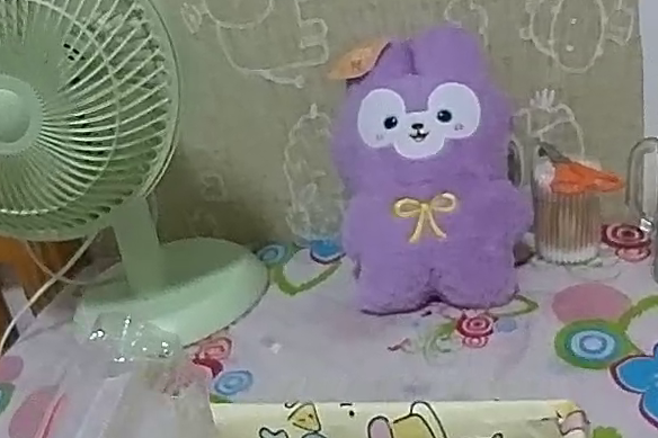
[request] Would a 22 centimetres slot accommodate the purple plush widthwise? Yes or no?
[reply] yes
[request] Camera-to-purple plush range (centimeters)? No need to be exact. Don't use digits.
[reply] forty-eight centimetres
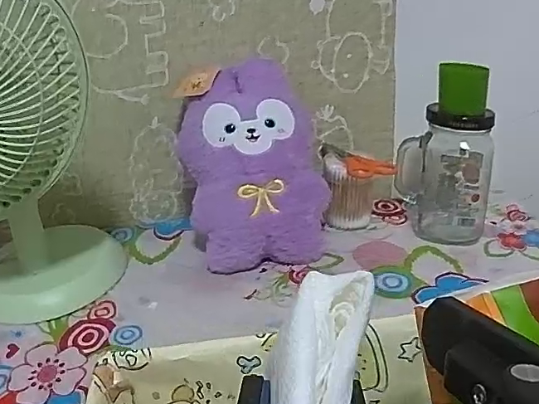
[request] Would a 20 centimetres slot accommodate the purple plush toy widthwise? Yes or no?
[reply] yes
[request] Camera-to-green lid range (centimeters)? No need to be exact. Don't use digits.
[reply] forty-six centimetres
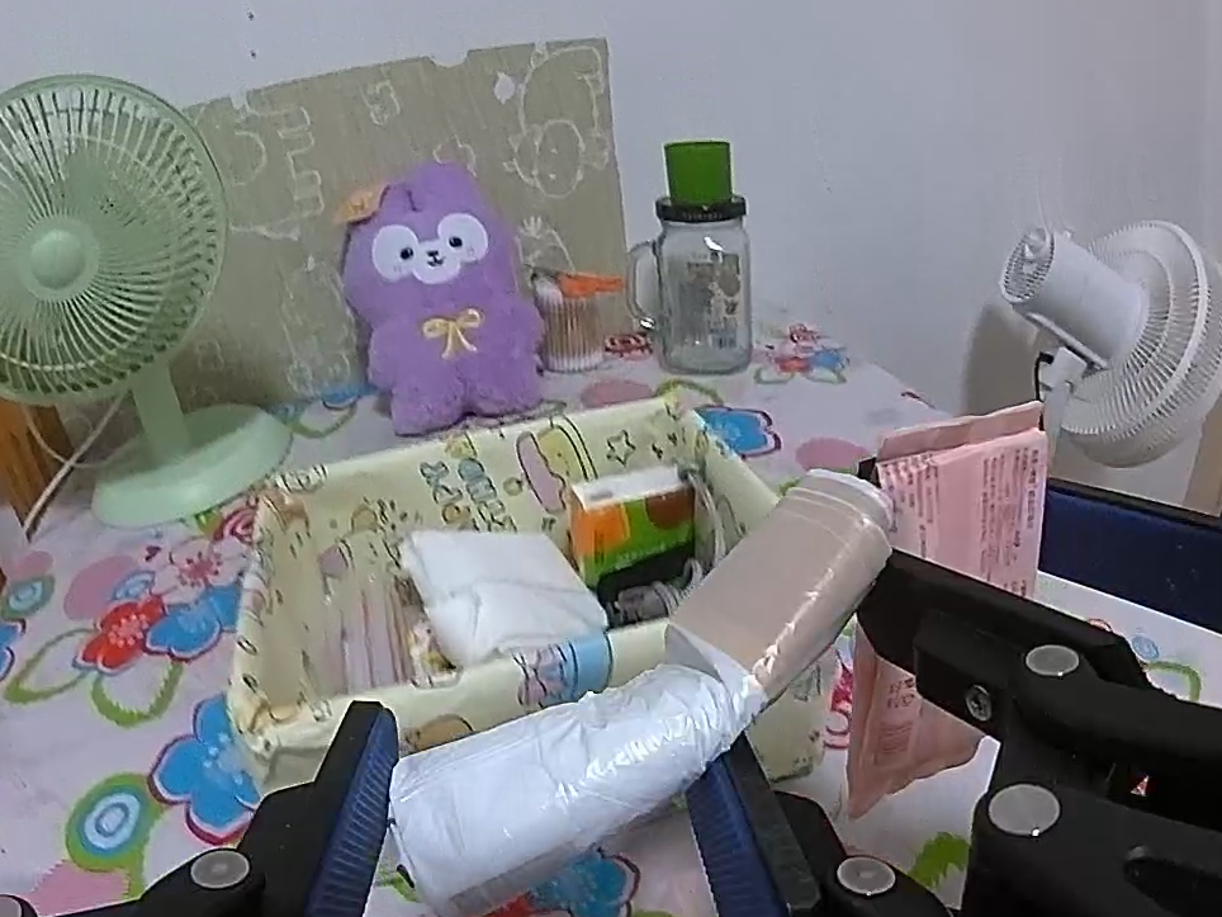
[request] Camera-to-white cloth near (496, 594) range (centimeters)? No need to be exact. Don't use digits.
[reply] twenty-nine centimetres
